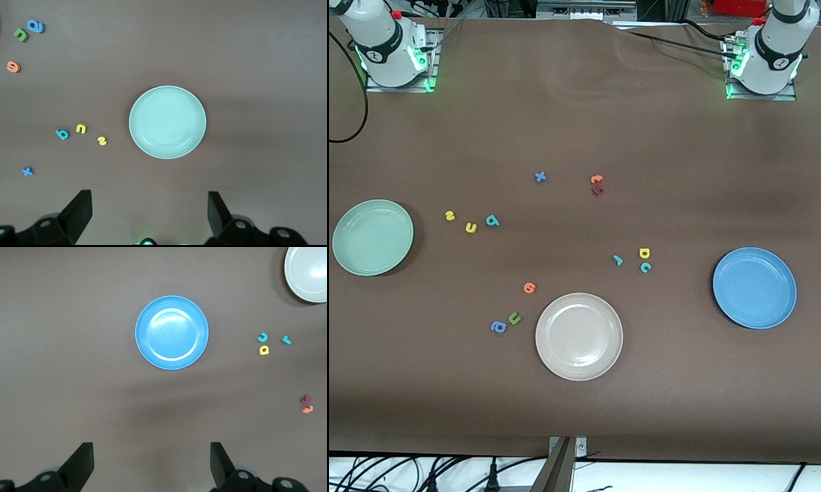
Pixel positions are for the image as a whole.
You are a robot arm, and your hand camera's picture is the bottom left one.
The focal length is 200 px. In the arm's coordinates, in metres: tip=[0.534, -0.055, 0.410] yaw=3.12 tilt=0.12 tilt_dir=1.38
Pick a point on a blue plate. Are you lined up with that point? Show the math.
Blue plate: at (172, 332)
Where the gripper would land: (164, 364)
Error right in the picture ≈ 0.025 m
Error up in the picture ≈ 0.089 m
Picture right, in the arm's axes = (cos(yaw), sin(yaw)) = (cos(3.12), sin(3.12)) = (-1.000, 0.022)
Picture up, in the arm's axes = (-sin(yaw), cos(yaw)) = (-0.022, -1.000)
Move = error right × picture right + error up × picture up = 0.025 × (-1.000, 0.022) + 0.089 × (-0.022, -1.000) = (-0.027, -0.088) m
New position = tip + move = (0.534, -0.055) + (-0.027, -0.088) = (0.507, -0.143) m
Length of the move = √((-0.027)² + (-0.088)²) = 0.092 m
Lined up (within 0.02 m)? 0.092 ≥ 0.02, so no
